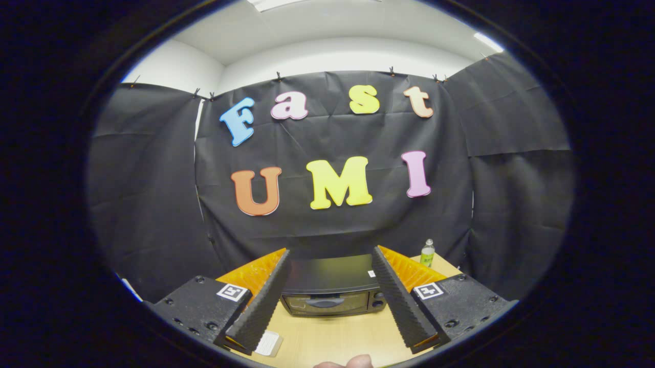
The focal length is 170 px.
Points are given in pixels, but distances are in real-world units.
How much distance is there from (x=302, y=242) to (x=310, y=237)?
0.183 feet

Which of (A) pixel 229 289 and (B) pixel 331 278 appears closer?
(A) pixel 229 289

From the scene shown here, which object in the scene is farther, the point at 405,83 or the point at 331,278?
the point at 405,83

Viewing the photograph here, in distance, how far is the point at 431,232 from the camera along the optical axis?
35.31 inches

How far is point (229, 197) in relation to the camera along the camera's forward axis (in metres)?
0.855

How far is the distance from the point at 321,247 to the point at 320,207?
0.271 metres

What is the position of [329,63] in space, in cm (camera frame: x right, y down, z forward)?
(-1.8, -105.3, 88.4)

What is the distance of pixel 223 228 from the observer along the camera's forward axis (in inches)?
32.81

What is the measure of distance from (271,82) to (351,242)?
4.297 ft

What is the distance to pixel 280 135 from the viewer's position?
89.6 centimetres

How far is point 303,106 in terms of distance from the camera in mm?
891

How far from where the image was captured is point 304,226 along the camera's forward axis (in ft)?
2.909

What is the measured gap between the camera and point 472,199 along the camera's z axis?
87.5 cm

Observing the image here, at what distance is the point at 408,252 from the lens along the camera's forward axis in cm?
89.9

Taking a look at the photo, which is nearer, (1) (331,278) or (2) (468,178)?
(1) (331,278)

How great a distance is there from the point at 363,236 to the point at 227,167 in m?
0.936

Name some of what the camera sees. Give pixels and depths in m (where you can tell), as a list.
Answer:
- small packet (268, 344)
- toaster oven (332, 286): 0.403 m
- bottle (428, 253): 0.558 m

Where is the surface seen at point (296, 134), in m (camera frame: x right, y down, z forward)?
(-0.208, -0.347, 0.903)
